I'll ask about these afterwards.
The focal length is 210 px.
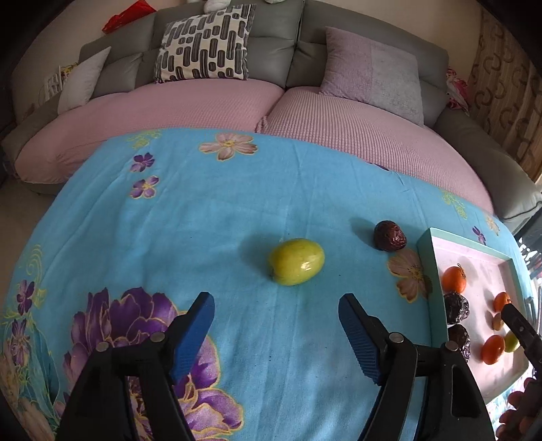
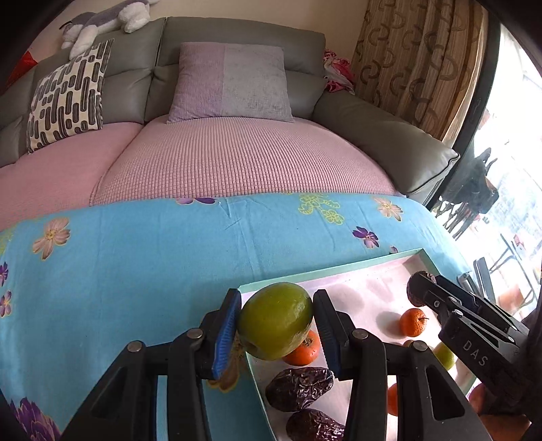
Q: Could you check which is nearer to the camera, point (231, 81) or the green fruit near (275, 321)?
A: the green fruit near (275, 321)
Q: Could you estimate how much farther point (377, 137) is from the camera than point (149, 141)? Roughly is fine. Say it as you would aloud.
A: sixteen centimetres
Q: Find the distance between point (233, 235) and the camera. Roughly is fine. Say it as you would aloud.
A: twenty-five centimetres
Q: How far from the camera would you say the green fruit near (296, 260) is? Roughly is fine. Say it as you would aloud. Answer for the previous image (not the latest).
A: seventeen centimetres
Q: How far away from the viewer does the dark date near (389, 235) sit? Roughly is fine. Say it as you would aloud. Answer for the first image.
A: twenty centimetres
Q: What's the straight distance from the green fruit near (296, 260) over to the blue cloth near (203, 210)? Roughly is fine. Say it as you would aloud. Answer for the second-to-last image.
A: twelve centimetres
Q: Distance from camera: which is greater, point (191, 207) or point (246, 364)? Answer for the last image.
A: point (191, 207)
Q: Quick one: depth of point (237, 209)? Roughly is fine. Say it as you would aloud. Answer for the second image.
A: twenty-nine centimetres
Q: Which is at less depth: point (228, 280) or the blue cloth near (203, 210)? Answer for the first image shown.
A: point (228, 280)
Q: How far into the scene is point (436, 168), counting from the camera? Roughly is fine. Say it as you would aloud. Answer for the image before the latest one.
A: thirty-seven centimetres
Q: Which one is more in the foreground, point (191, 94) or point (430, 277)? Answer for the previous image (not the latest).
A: point (430, 277)
